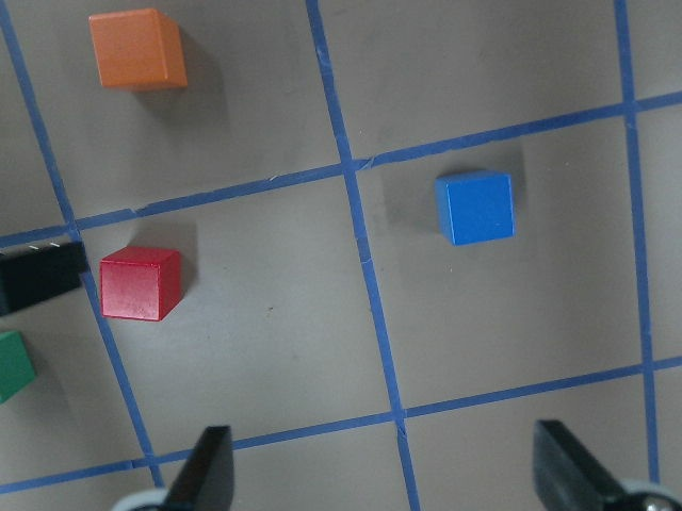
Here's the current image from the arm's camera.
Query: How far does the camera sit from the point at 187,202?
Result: roughly 420mm
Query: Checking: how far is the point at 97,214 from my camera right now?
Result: roughly 423mm
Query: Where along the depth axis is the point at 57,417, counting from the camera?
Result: roughly 470mm
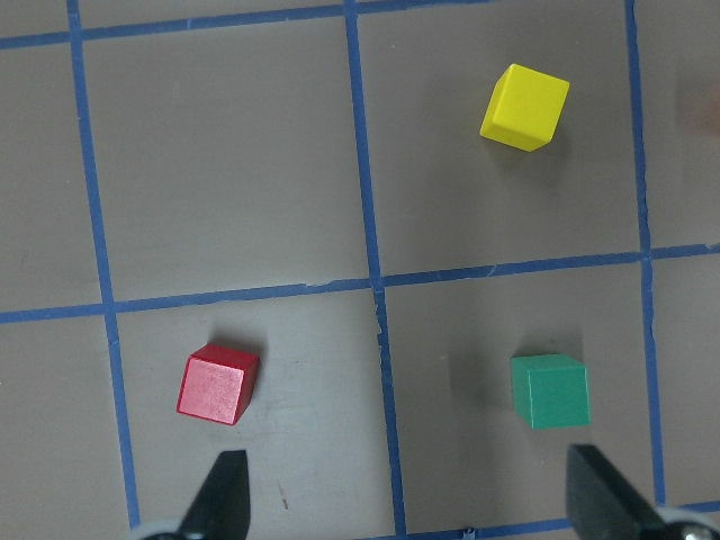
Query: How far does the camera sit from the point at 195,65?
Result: roughly 446mm
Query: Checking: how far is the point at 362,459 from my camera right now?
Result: roughly 467mm
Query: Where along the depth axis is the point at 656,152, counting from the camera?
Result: roughly 454mm
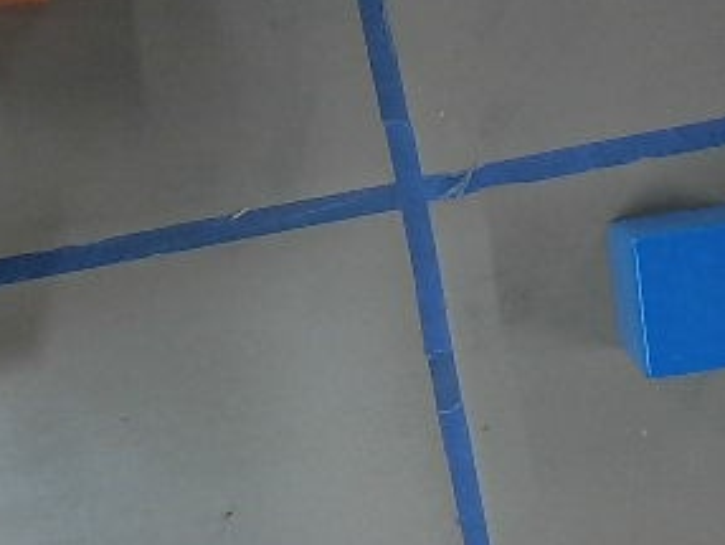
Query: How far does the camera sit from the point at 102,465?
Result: roughly 453mm
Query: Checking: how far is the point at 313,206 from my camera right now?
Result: roughly 435mm
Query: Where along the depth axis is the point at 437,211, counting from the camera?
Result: roughly 433mm
